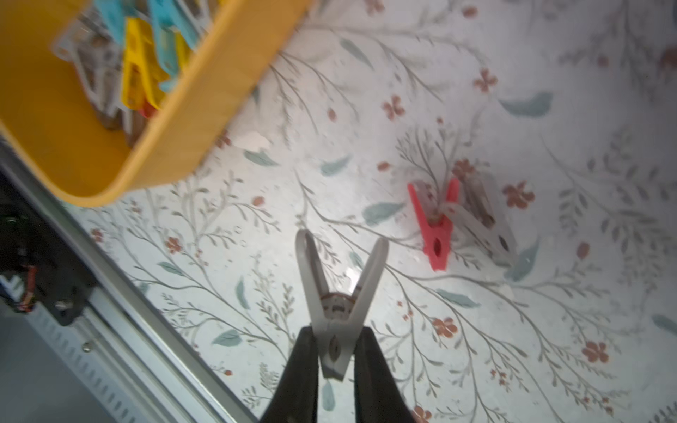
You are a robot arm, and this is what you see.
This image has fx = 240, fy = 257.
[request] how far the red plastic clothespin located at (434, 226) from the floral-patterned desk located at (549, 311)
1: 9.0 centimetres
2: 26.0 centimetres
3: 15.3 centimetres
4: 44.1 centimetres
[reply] 1
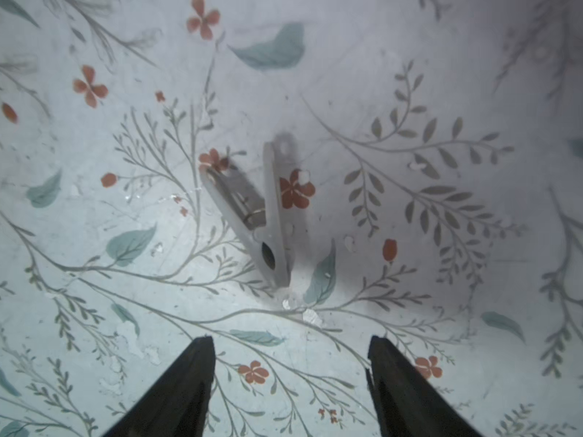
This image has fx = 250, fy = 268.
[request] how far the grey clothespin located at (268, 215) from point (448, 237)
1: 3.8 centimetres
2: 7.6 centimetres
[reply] 2
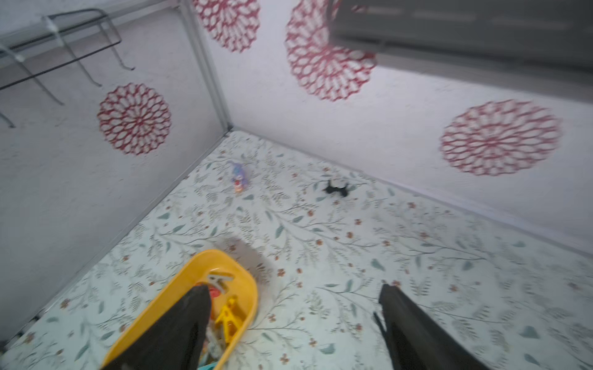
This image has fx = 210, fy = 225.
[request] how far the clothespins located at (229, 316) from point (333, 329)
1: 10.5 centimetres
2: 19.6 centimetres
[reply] 2
